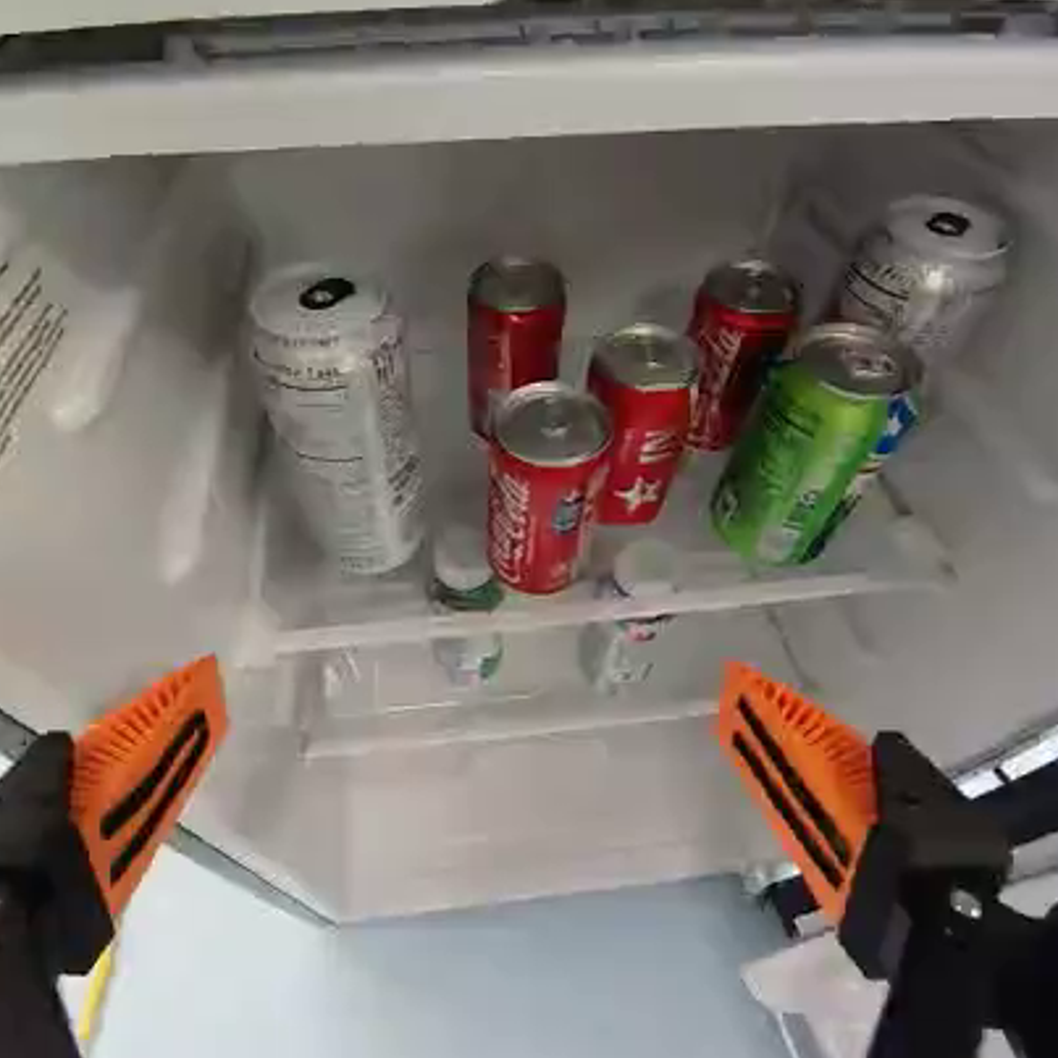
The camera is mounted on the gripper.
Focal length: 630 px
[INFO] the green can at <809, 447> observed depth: 28.4 centimetres
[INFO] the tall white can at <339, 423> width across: 6.2 centimetres
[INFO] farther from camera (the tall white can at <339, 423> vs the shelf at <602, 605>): the shelf
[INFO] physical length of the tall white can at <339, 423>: 15.7 centimetres
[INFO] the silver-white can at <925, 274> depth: 27.2 centimetres
